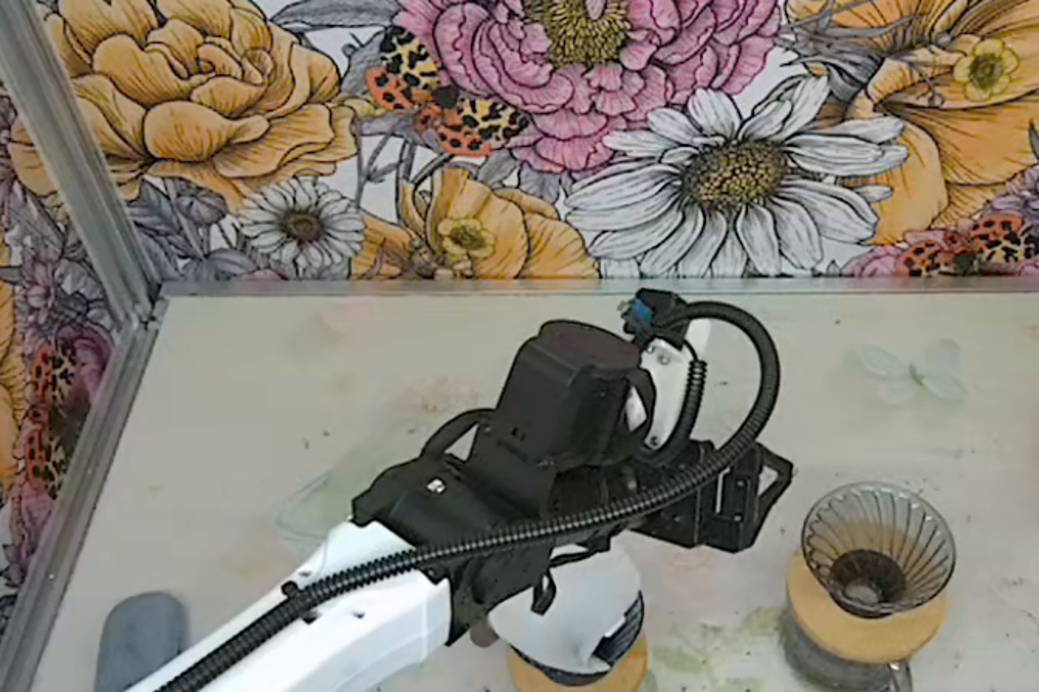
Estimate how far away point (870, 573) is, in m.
0.904
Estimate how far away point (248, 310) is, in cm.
123.3
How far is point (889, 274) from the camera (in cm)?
128.8
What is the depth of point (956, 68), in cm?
108.1
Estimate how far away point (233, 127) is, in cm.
112.9
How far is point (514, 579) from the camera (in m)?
0.567
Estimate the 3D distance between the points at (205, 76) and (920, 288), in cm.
75.8
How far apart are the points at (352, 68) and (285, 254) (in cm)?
25.6
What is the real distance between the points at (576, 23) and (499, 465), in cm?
57.4
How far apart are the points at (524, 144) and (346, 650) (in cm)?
72.9
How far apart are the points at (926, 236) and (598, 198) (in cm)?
35.0
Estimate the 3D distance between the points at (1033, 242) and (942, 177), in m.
0.145
